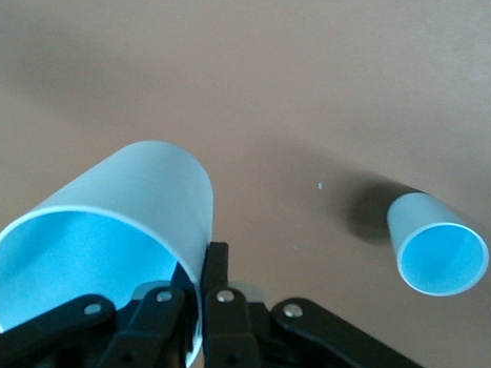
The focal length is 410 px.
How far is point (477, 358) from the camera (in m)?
0.488
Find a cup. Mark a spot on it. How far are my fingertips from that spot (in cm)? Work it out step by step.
Where the fingertips would meet: pixel (204, 280), depth ≈ 16.4 cm
Cup: pixel (441, 253), depth ≈ 41.4 cm
Ahead = object depth - fingertip depth = 41.4 - 16.4 = 25.0 cm
Right of the fingertips ≈ 22.6 cm
Down from the fingertips ≈ 6.8 cm
Straight-line distance = √(ahead² + right² + down²) = √(25.0² + 22.6² + 6.8²) = 34.4 cm
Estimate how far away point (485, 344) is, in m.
0.481
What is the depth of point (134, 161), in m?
0.167
